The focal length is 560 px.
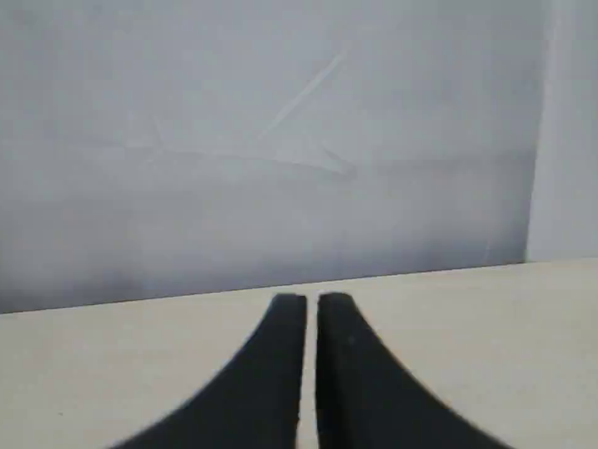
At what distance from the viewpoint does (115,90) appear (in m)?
0.661

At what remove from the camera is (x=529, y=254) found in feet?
2.401

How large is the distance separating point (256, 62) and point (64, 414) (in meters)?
0.419

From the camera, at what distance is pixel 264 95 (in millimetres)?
665

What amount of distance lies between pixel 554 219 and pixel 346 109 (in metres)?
0.303

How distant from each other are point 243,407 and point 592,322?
0.577 metres

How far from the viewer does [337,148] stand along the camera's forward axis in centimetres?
68.8

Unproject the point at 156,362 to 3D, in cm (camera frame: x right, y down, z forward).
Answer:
(-14.1, 13.6, 55.8)

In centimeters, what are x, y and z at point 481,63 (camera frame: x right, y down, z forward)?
(21.5, -19.0, 65.3)

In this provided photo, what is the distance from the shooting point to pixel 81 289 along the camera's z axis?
2.457 ft

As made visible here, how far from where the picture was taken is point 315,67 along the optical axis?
2.146ft

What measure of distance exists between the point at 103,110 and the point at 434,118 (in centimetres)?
40.0

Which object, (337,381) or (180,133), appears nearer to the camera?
(337,381)

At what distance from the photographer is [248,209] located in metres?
0.715

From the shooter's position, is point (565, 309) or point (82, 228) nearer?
point (565, 309)

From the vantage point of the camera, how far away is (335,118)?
2.216 ft

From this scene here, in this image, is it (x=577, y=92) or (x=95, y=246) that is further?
(x=95, y=246)

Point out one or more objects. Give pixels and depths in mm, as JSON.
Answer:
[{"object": "grey-white backdrop", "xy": [215, 156], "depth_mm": 691}]
